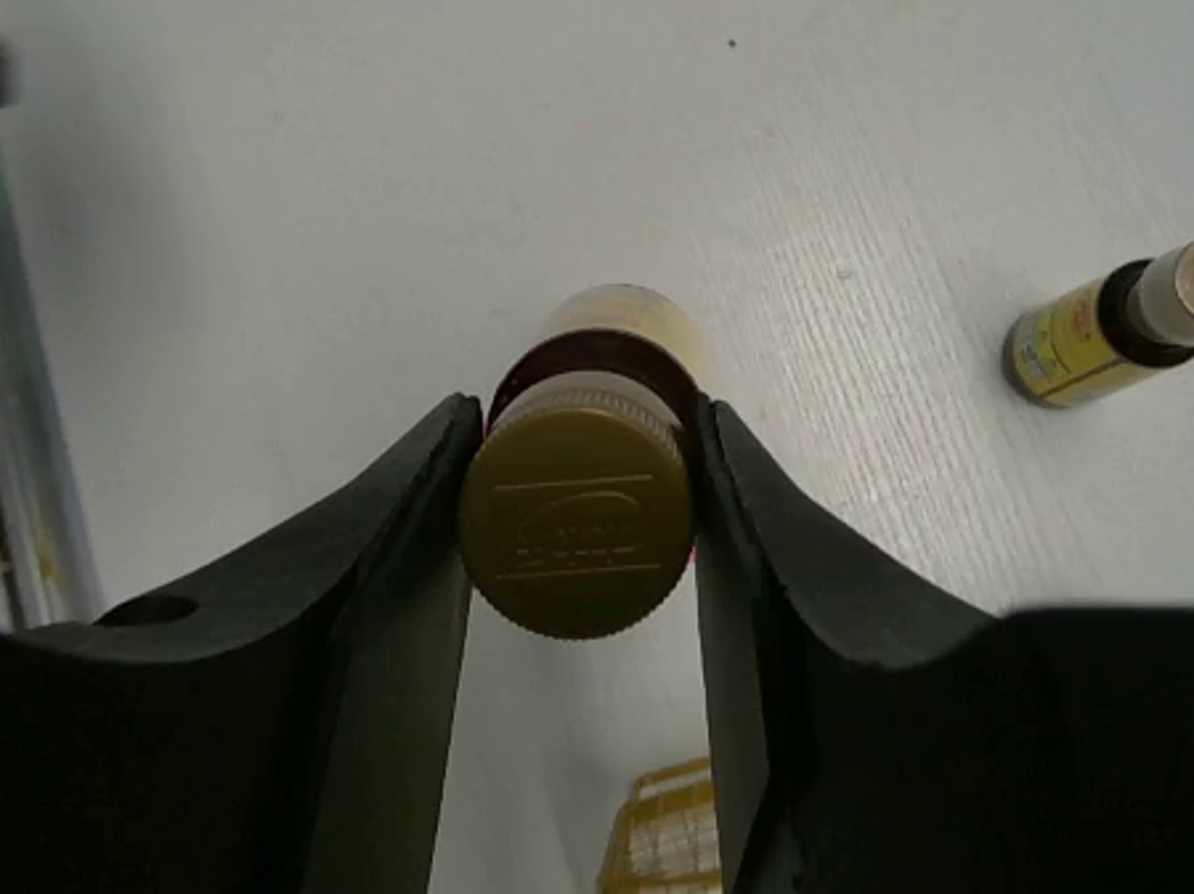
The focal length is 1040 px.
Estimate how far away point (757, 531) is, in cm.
9.5
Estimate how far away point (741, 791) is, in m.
0.094
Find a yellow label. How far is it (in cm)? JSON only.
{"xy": [1067, 367], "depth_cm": 37.5}
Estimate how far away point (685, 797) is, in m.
0.376
